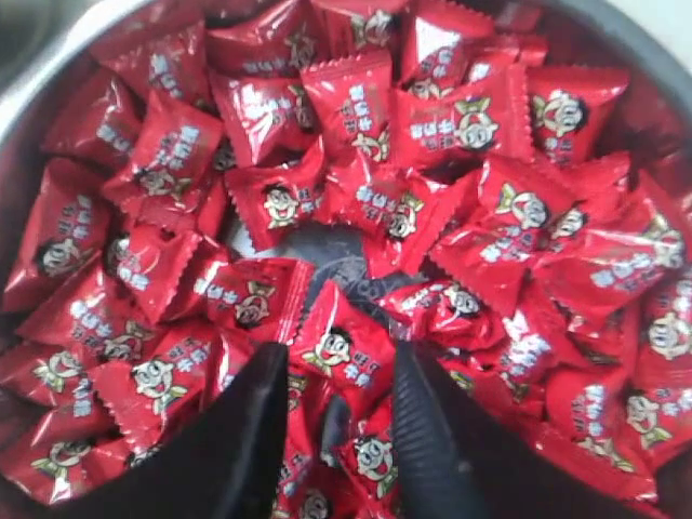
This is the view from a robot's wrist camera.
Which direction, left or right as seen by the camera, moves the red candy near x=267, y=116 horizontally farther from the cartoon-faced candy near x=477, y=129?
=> left
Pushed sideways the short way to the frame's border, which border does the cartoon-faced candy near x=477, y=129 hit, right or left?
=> right
